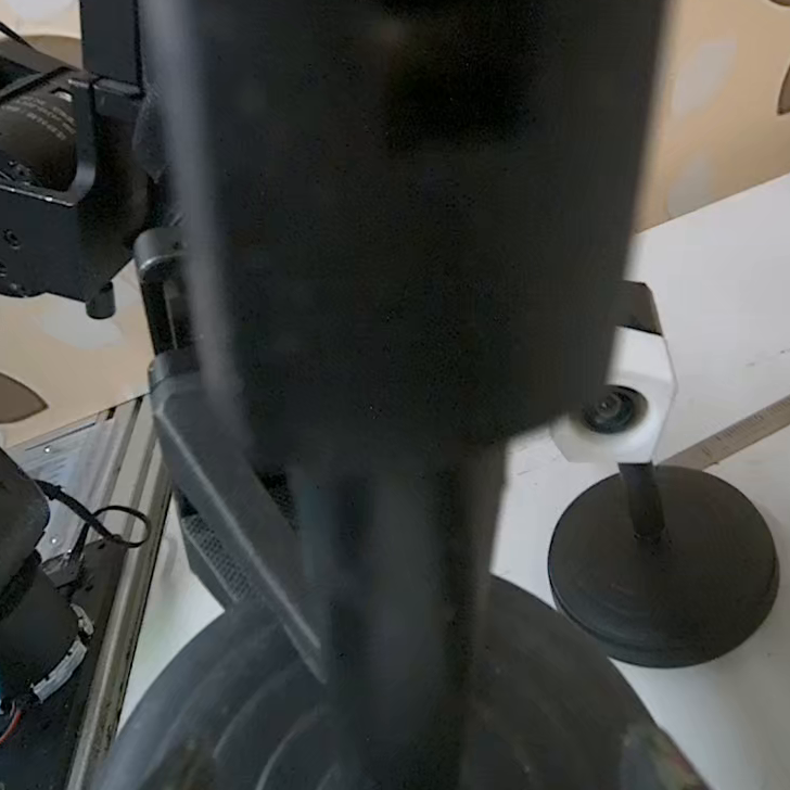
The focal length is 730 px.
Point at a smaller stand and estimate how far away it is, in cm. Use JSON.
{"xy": [661, 549], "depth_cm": 37.4}
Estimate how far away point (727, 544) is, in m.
0.367
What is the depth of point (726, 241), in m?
0.611
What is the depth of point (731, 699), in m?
0.319
